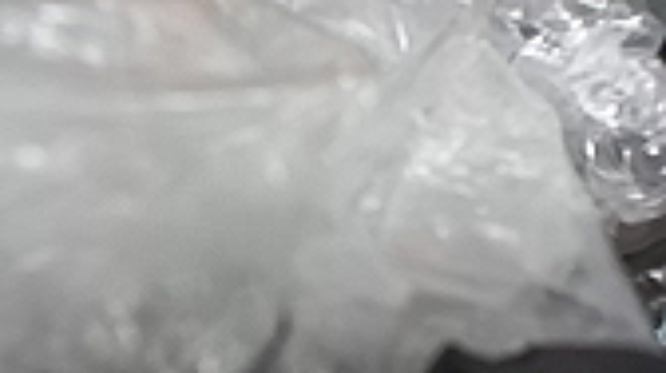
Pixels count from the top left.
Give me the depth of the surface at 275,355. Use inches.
5.5 in.
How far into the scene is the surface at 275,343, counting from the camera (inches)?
5.6 in.
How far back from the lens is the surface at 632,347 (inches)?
4.2 in.
